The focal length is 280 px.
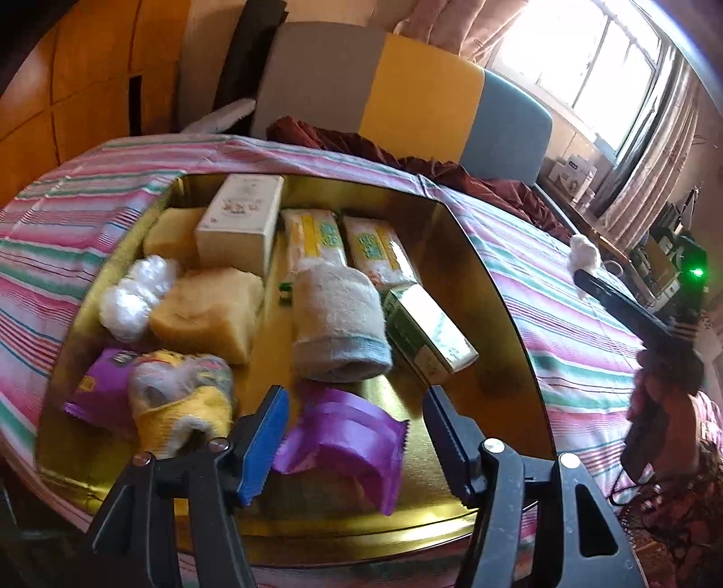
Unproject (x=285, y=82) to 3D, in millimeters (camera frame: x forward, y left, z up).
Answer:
(654, 230, 772)

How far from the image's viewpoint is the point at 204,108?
84.6cm

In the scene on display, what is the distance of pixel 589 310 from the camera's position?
36.0 centimetres

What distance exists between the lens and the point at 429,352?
6.64 inches

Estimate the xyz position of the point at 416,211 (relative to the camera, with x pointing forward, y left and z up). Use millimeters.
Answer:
(266, -62, 107)

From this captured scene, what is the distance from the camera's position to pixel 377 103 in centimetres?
71.9

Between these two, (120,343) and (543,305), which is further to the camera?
(543,305)

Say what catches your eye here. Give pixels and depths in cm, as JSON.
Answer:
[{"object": "gold tray", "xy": [506, 317], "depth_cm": 17.4}, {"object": "purple packet", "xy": [348, 439], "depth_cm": 10.8}, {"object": "rolled towel", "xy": [337, 317], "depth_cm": 14.7}]

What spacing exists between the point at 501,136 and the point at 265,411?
44.55 inches

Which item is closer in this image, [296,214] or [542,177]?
[296,214]

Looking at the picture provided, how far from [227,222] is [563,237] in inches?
35.04

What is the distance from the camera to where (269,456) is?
8.7cm

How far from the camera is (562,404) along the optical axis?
200 mm

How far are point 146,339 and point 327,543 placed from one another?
15.4 centimetres

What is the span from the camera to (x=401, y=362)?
0.194 metres

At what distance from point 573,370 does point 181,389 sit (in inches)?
13.69

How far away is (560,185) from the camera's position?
1.028m

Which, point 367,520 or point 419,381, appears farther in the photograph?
point 419,381
